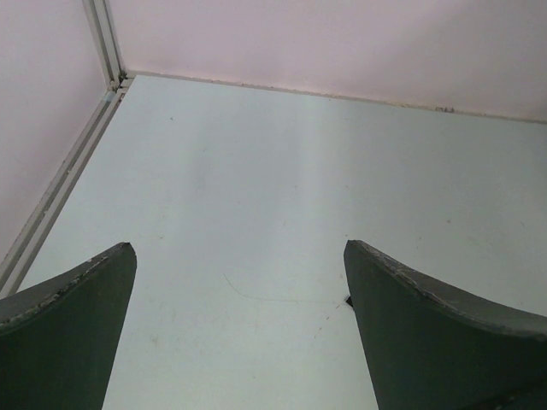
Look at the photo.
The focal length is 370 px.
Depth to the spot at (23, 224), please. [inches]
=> 19.4 inches.
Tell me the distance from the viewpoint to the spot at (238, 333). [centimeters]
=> 39.8 centimeters.
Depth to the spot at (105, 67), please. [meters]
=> 0.661 meters.
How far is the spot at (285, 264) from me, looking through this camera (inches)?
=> 17.9 inches.
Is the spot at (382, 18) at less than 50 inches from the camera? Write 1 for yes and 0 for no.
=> 1
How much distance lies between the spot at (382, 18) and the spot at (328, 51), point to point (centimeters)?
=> 9.4 centimeters.
